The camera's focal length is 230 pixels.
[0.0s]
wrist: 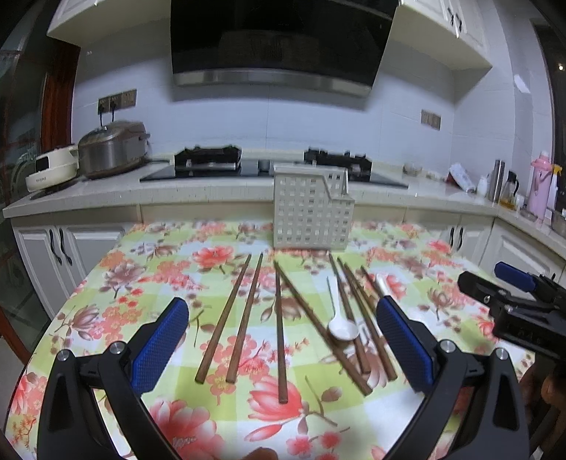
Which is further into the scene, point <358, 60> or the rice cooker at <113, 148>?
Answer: point <358, 60>
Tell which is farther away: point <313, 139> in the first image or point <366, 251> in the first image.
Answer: point <313, 139> in the first image
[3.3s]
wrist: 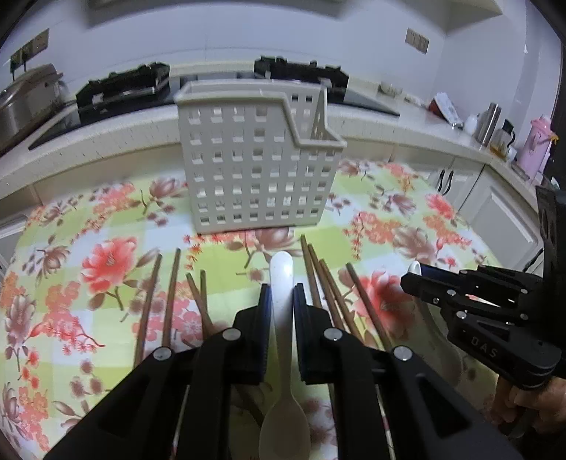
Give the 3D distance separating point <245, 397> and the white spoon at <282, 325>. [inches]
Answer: 3.1
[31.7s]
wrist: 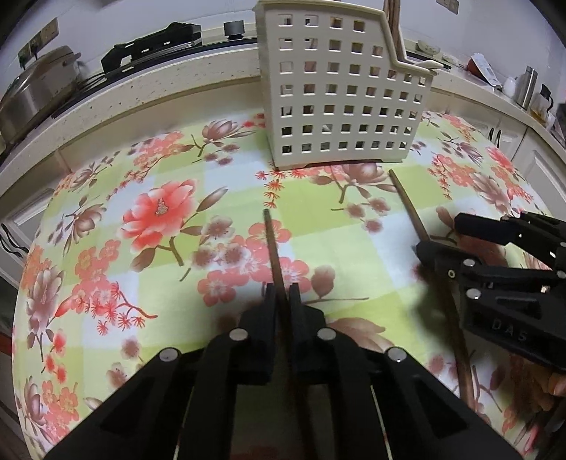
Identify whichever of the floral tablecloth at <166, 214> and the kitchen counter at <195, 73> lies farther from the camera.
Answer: kitchen counter
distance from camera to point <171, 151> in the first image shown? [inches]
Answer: 38.2
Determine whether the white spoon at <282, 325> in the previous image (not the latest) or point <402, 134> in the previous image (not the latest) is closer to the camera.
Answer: white spoon at <282, 325> in the previous image (not the latest)
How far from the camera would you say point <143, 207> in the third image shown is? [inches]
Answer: 7.1
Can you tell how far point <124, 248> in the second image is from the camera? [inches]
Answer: 8.2
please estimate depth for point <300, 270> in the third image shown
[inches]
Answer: 5.5
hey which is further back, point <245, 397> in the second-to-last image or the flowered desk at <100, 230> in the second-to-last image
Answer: flowered desk at <100, 230> in the second-to-last image
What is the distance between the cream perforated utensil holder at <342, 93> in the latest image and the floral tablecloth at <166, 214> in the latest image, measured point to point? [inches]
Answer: 6.8
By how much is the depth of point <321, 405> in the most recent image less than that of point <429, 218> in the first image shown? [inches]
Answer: 21.2
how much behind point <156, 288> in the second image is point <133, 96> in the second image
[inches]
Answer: 6.3
